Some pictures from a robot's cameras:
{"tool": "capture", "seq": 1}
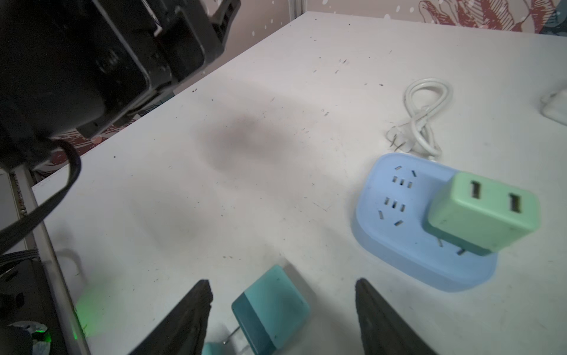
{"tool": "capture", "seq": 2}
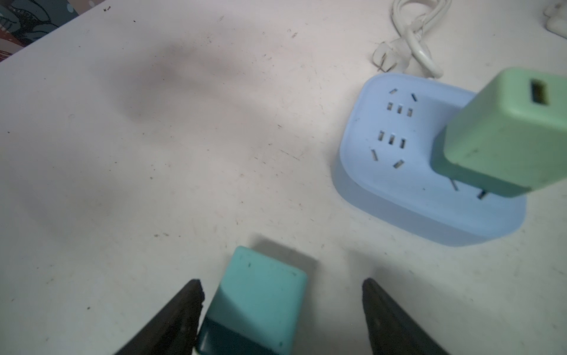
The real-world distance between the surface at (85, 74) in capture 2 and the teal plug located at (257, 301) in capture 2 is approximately 28.0cm.
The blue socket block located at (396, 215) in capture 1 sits 16.3cm from the camera.
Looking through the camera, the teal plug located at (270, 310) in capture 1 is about 13.9cm away.
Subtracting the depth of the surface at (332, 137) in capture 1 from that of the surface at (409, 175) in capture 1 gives -8.4cm.
